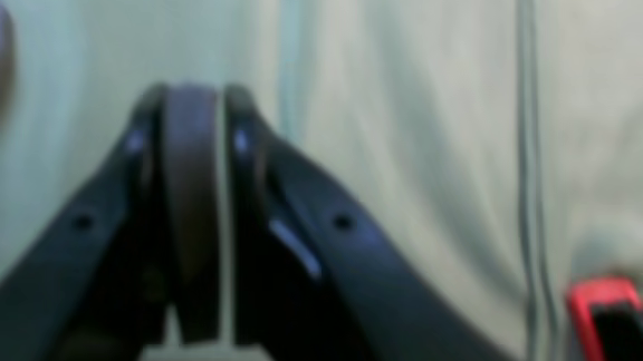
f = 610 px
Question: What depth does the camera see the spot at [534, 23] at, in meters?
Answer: It's roughly 0.329 meters from the lens.

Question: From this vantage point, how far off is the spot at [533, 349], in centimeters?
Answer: The spot at [533, 349] sits about 27.3 centimeters away.

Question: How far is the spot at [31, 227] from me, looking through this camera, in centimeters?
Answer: Close to 22.6 centimeters.

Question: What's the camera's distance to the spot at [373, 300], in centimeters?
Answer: 7.0 centimeters from the camera.

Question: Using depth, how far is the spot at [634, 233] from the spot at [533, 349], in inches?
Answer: Just about 3.0 inches.

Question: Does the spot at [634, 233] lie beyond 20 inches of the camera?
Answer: Nope

